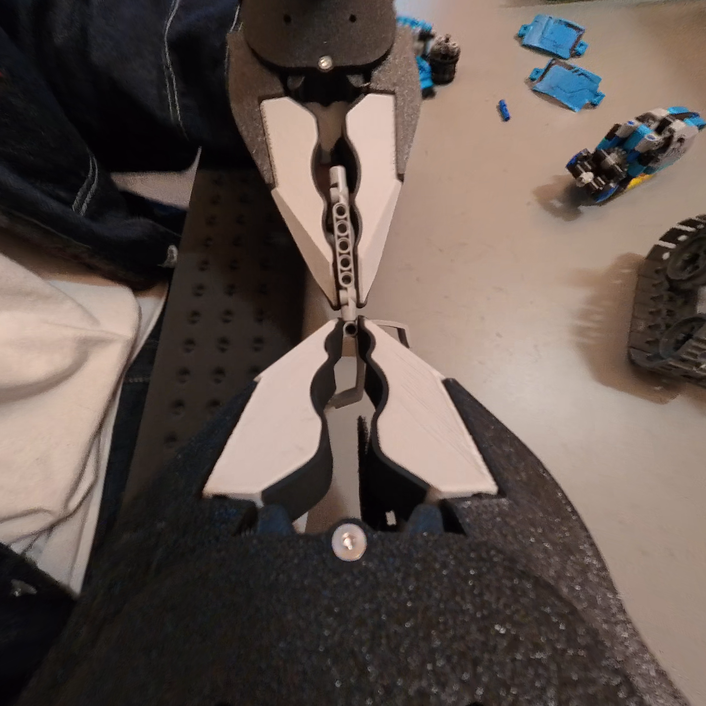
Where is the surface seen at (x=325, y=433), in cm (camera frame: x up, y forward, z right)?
(-2.1, 7.8, -0.7)

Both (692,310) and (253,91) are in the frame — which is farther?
(692,310)

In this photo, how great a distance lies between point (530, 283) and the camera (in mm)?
228

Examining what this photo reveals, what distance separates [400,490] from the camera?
6.9 cm

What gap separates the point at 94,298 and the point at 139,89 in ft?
0.542

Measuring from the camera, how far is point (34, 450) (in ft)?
0.652

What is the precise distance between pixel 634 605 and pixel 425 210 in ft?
0.952

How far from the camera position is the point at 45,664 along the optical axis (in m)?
0.042

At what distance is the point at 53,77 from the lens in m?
0.238

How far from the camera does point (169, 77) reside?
222 millimetres

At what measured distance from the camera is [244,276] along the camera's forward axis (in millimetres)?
218

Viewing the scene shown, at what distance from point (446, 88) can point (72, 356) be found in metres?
0.415

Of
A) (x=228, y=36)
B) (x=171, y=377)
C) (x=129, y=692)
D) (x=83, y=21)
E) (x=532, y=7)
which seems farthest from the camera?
(x=532, y=7)

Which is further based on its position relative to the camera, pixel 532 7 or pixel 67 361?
pixel 532 7

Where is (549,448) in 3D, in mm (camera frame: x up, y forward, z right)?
(-60, 188, 125)

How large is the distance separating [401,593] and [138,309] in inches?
11.67

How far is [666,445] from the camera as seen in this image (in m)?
0.185
